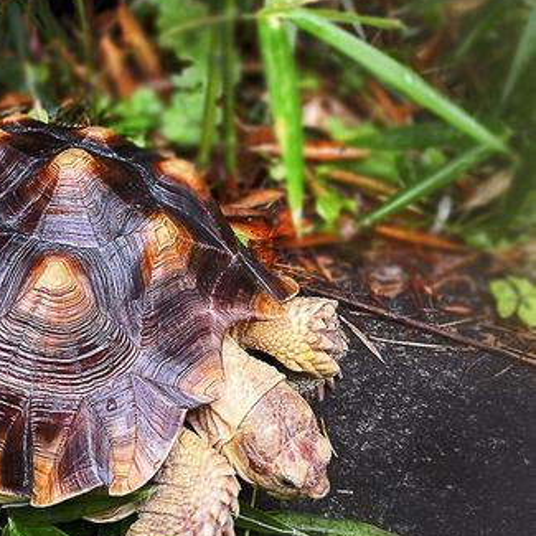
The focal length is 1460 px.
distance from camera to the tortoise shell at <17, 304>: 92.9 centimetres
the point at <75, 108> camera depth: 121.8 centimetres
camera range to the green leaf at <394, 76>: 91.3 centimetres
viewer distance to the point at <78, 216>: 95.1 centimetres
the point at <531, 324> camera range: 112.3 centimetres
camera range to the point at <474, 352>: 110.3 centimetres
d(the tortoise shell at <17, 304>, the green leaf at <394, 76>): 27.8 centimetres
